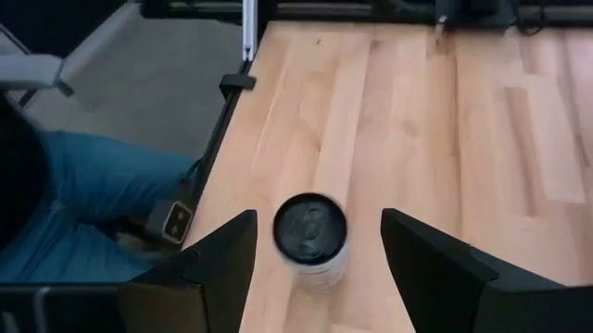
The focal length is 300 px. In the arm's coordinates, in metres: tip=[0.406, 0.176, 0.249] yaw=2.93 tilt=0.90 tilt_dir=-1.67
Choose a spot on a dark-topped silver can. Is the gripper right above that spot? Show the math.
Dark-topped silver can: pixel (310, 240)
Going straight down, the gripper lands at: (336, 303)
Error right in the image: about -0.013 m
Error up in the image: about 0.025 m
Image right, in the arm's axes = (cos(yaw), sin(yaw)) = (cos(2.93), sin(2.93)) = (-0.978, 0.210)
Image up, in the arm's axes = (-sin(yaw), cos(yaw)) = (-0.210, -0.978)
Move = error right * image right + error up * image up = -0.013 * (-0.978, 0.210) + 0.025 * (-0.210, -0.978) = (0.007, -0.027) m
Goal = tip + move = (0.406, 0.176) + (0.007, -0.027) = (0.413, 0.149) m
Distance to move = sqrt(0.007^2 + (-0.027)^2) = 0.028 m
Lined up (within 0.02 m)? 0.028 >= 0.02, so no
